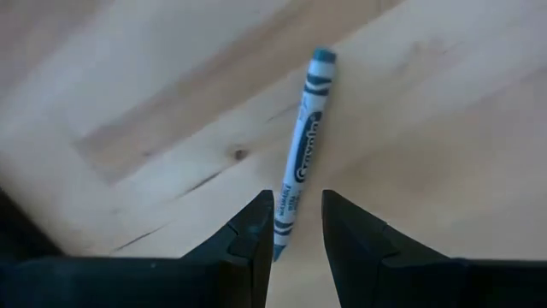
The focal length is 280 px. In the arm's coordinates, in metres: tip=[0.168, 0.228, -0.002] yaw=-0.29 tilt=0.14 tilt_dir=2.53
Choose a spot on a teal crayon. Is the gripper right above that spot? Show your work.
Teal crayon: pixel (304, 146)
Spot straight below the gripper: (301, 200)
Offset right in the image: about 0.000 m
Offset up in the image: about 0.023 m
Image right, in the arm's axes = (cos(yaw), sin(yaw)) = (cos(-0.29), sin(-0.29)) = (0.958, -0.286)
Image up, in the arm's axes = (-sin(yaw), cos(yaw)) = (0.286, 0.958)
Move = offset right * image right + offset up * image up = 0.000 * (0.958, -0.286) + 0.023 * (0.286, 0.958) = (0.007, 0.022) m
New position = tip + move = (0.168, 0.228) + (0.007, 0.022) = (0.175, 0.250) m
Distance to move = sqrt(0.007^2 + 0.022^2) = 0.023 m
Lined up (within 0.02 m)? 0.023 >= 0.02, so no
